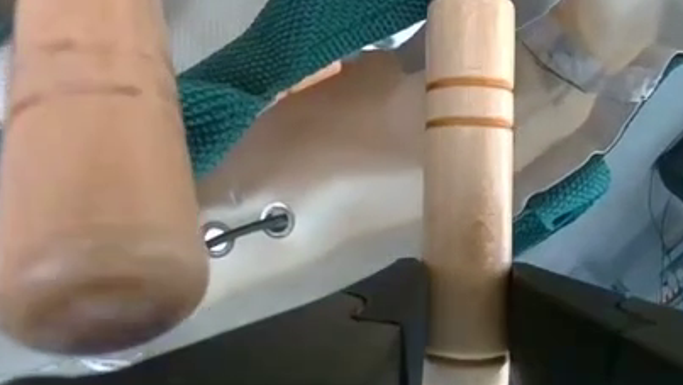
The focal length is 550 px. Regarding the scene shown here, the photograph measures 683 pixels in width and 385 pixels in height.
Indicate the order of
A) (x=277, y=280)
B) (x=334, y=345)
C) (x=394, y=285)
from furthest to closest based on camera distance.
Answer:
(x=277, y=280)
(x=394, y=285)
(x=334, y=345)

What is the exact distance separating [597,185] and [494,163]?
7.6 cm

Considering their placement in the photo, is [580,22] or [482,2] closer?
[482,2]

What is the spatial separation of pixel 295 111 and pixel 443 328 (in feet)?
0.328

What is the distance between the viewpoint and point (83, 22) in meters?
0.066

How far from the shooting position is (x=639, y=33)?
0.506 feet

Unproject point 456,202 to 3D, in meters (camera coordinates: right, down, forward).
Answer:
(0.020, 0.002, 0.094)

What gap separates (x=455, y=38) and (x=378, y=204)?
77 millimetres

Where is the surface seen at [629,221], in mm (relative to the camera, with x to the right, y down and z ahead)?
(1549, 156, 2780)

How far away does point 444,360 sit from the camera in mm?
92

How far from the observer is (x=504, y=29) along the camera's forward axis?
0.095m

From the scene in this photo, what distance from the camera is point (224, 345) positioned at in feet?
0.168

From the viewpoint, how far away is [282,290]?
0.154m

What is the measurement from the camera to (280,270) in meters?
0.156

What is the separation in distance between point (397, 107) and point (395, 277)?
99 mm

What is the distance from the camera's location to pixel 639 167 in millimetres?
2493

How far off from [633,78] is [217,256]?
0.134 m

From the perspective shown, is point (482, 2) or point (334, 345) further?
point (482, 2)

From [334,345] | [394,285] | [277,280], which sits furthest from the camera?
[277,280]

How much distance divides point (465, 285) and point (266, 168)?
0.087m

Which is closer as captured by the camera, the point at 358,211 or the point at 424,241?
the point at 424,241

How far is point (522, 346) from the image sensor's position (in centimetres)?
8.3

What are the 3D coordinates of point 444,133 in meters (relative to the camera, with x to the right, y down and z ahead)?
(0.019, -0.011, 0.096)
